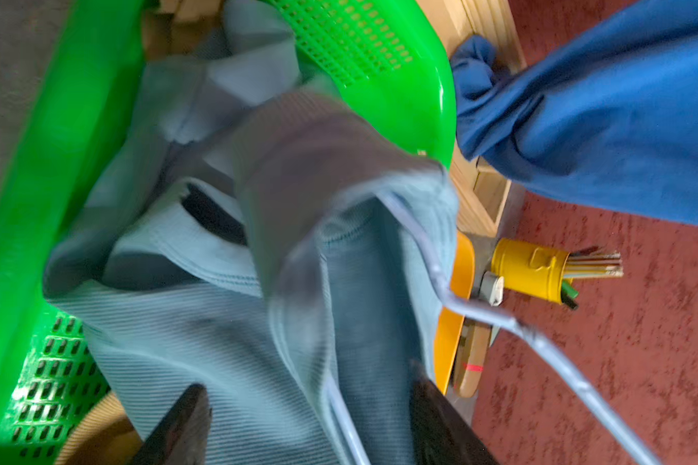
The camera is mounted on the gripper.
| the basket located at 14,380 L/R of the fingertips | left |
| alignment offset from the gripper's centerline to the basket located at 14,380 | left by 0.158 metres / down by 0.075 metres |
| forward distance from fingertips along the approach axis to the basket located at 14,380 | 0.062 metres |
